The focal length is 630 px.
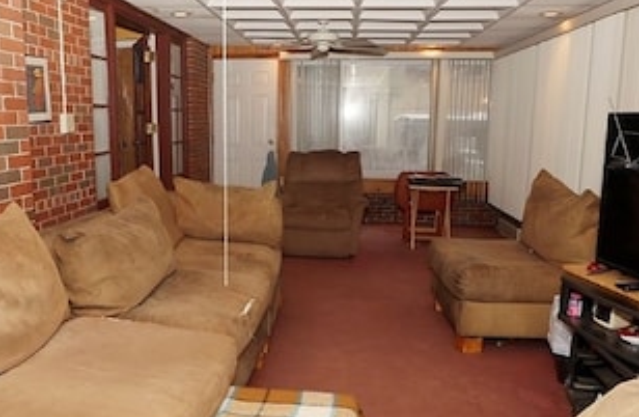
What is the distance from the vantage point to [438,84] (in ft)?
27.8

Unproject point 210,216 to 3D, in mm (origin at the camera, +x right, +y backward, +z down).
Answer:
(-806, -4562, 66)

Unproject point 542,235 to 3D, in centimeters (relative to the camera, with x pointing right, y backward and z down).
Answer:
(143, -429, 19)

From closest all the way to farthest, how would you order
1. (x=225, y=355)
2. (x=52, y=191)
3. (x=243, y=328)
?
1. (x=225, y=355)
2. (x=243, y=328)
3. (x=52, y=191)

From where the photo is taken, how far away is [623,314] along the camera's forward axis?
309 cm

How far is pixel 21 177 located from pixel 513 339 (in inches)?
122

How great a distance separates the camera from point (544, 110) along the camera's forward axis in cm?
640

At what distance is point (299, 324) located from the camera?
433 cm

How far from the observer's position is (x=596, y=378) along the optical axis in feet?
11.0

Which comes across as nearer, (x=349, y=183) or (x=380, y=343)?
(x=380, y=343)

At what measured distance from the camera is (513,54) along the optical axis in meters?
7.60

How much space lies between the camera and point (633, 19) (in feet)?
15.2

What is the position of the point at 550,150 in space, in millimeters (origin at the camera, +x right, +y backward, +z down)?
(2101, -6139, -520)

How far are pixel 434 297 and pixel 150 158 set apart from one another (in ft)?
9.20

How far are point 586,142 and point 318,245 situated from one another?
2.51 meters

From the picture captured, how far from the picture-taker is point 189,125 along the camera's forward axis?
275 inches

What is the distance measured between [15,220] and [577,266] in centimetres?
296

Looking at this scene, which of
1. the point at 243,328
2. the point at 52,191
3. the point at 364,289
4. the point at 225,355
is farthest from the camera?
the point at 364,289

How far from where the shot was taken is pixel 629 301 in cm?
309

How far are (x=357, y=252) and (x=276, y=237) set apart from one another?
2.15m

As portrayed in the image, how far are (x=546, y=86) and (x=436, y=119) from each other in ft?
7.28

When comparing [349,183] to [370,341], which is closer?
[370,341]
